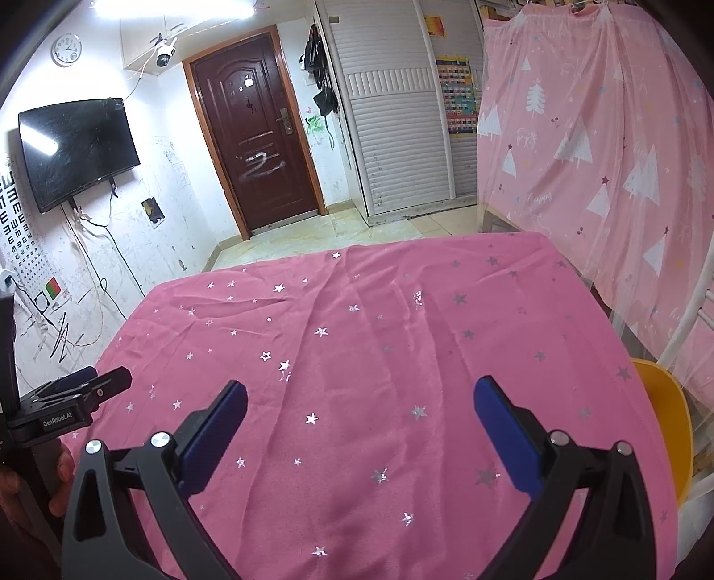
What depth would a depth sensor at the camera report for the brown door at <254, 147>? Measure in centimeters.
Approximately 213.6cm.

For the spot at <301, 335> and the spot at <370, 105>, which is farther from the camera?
The spot at <370, 105>.

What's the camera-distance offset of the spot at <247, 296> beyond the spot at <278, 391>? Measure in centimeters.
Approximately 10.5cm.

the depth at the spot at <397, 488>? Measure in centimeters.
Approximately 11.3cm.

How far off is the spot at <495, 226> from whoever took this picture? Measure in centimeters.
Approximately 171.7cm.

